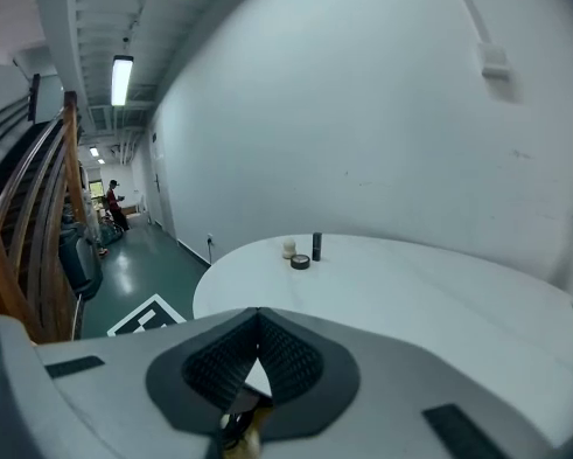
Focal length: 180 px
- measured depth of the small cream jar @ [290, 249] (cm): 45.8
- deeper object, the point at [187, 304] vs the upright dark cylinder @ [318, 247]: point at [187, 304]
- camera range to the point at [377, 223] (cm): 59.9
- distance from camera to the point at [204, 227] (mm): 1521
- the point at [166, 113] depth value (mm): 1590
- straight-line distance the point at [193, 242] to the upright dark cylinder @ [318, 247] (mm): 1818
